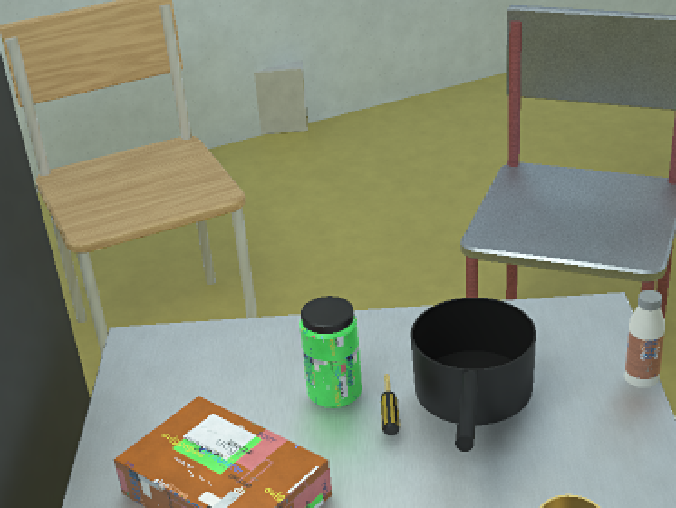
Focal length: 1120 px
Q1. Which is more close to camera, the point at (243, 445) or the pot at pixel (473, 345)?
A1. point at (243, 445)

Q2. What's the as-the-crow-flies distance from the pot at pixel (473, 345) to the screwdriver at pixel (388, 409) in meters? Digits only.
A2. 0.19

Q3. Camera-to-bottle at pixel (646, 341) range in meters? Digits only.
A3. 1.50

